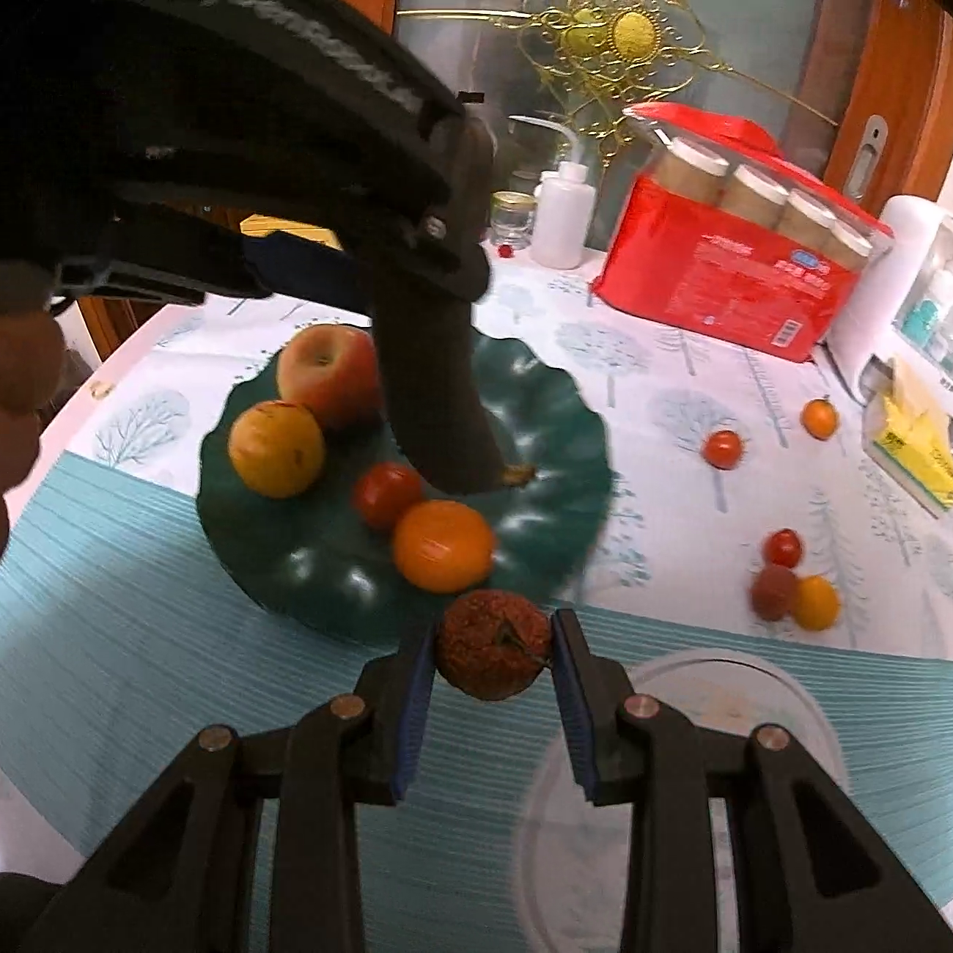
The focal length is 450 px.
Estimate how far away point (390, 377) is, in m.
0.130
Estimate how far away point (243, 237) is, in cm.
9.7
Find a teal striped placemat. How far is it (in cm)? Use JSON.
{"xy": [117, 640], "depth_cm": 17.4}
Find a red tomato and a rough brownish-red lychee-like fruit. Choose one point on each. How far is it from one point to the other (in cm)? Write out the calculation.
Red tomato: pixel (386, 491), depth ≈ 21.3 cm
Rough brownish-red lychee-like fruit: pixel (492, 646), depth ≈ 10.4 cm
Offset across the image ≈ 6.5 cm
Depth offset = 21.3 - 10.4 = 10.9 cm
Total distance = sqrt(offset across the image^2 + depth offset^2) = sqrt(6.5^2 + 10.9^2) = 12.7 cm
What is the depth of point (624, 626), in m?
0.222
